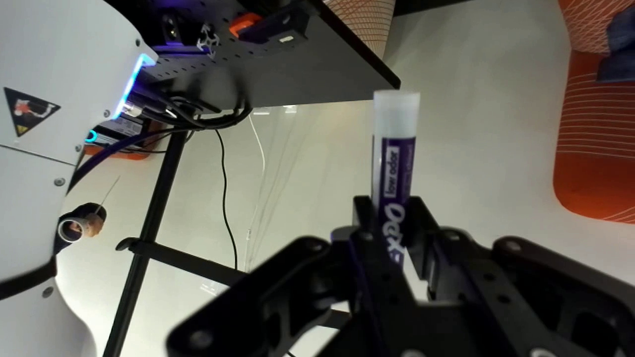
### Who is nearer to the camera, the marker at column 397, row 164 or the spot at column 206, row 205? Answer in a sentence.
Comparing how far the marker at column 397, row 164 and the spot at column 206, row 205 are from the camera, the nearer is the marker at column 397, row 164.

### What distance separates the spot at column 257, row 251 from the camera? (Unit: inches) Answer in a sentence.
The spot at column 257, row 251 lies at roughly 60 in from the camera.

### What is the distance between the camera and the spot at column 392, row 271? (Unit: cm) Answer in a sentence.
In this image, the depth of the spot at column 392, row 271 is roughly 10 cm.

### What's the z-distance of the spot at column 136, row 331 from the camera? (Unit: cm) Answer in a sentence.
The distance between the lens and the spot at column 136, row 331 is 172 cm.

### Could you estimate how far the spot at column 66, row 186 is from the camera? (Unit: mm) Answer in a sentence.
The spot at column 66, row 186 is at a depth of 342 mm.

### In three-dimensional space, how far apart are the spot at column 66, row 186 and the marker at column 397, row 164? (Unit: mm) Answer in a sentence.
Measured in 3D, the distance from the spot at column 66, row 186 to the marker at column 397, row 164 is 331 mm.

